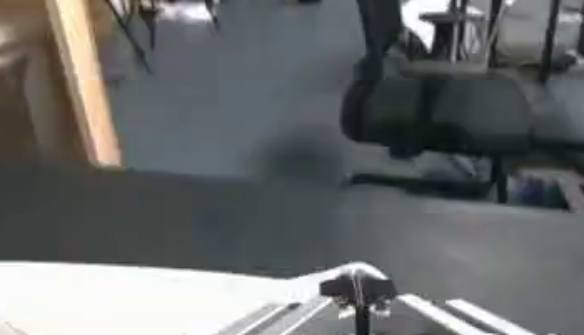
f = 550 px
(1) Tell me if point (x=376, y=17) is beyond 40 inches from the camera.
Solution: Yes.
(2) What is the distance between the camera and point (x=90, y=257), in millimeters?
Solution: The camera is 410 millimeters from point (x=90, y=257).
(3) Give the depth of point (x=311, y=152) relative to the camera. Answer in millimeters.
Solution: Depth: 2449 millimeters.
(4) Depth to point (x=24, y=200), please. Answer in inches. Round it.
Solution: Looks like 19 inches.
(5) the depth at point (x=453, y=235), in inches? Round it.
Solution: Its depth is about 16 inches.
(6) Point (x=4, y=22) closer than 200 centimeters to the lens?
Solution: Yes.
